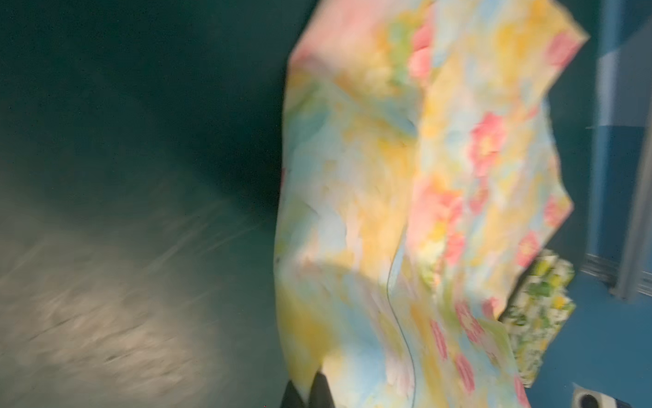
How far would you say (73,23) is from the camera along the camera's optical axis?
102 millimetres

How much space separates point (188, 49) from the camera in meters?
0.127

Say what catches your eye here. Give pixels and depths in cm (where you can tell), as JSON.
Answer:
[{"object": "flowered skirt", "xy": [418, 173]}, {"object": "lemon skirt", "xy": [539, 313], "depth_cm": 49.5}]

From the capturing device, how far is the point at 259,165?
16.3 centimetres

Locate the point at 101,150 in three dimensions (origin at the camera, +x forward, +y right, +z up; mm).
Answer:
(117, -90, 20)

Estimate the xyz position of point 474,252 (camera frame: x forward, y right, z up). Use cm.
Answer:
(32.5, 14.9, -4.6)

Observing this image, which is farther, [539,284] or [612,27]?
[539,284]

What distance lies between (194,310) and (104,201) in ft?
0.233

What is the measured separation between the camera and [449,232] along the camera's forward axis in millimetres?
279

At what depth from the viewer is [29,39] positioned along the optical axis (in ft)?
0.316

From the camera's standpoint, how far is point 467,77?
0.782 ft

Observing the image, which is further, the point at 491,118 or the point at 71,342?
the point at 491,118

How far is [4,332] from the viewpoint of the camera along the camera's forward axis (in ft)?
0.370

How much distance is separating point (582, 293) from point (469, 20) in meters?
0.792

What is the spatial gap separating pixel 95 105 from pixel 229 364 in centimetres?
15.1

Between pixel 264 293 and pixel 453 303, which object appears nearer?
pixel 264 293

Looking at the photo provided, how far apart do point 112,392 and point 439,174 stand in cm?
24.6

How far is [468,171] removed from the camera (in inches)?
10.84
